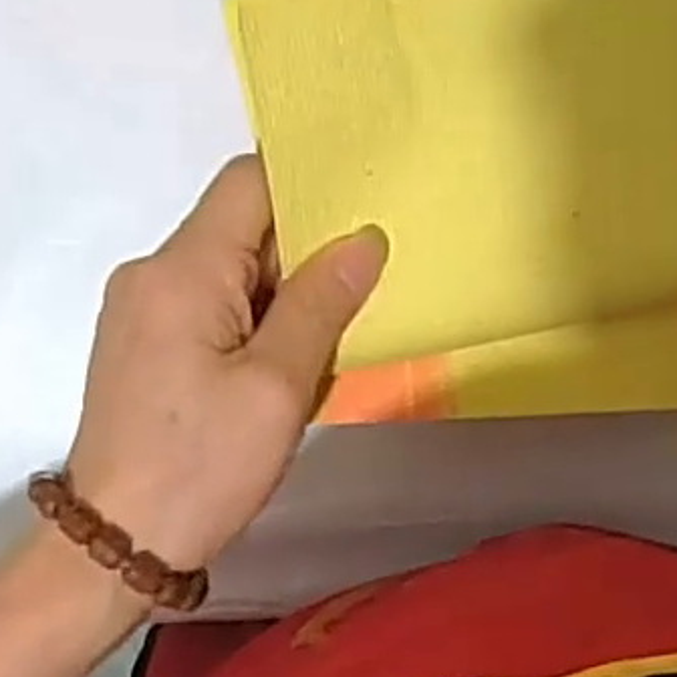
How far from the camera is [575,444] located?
0.462 meters

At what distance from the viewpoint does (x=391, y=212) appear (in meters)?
0.328

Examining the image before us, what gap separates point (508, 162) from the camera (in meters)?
0.325

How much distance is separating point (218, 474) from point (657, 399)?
5.47 inches

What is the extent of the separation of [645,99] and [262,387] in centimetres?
13.0

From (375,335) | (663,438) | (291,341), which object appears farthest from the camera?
(663,438)

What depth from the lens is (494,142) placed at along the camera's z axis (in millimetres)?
323

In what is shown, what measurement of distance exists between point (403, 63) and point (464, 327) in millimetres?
76

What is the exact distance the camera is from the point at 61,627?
0.293 meters

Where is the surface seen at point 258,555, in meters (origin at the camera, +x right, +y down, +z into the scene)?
(-0.029, 0.080, 0.453)

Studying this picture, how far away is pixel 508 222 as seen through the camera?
329mm

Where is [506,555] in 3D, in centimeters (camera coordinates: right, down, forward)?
(4.9, 6.2, 34.2)

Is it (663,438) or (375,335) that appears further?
(663,438)

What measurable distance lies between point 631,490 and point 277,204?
0.214m

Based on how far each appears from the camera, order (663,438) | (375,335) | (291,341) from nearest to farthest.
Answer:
(291,341), (375,335), (663,438)

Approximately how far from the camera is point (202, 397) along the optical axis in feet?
0.956

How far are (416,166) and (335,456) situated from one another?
0.166 metres

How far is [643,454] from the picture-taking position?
1.507 ft

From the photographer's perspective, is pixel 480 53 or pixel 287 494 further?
pixel 287 494

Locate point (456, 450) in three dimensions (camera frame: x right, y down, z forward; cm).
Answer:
(4.6, 4.3, 46.3)

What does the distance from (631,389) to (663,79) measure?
0.310ft

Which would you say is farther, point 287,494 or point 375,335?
point 287,494

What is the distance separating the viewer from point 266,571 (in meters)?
0.453
